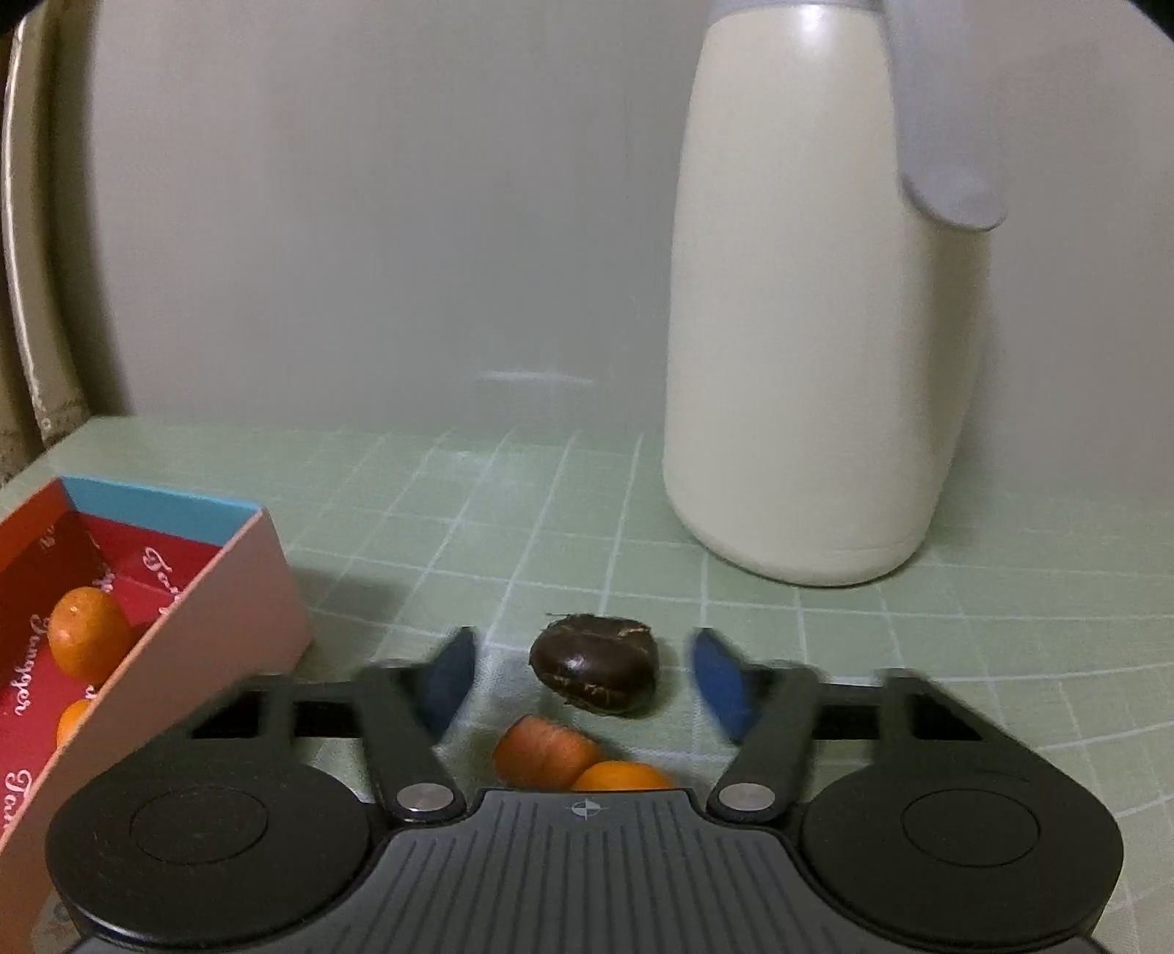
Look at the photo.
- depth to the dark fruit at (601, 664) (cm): 15
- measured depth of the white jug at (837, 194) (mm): 123
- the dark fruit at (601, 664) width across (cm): 4
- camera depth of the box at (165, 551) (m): 0.18
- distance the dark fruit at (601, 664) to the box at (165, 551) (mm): 179
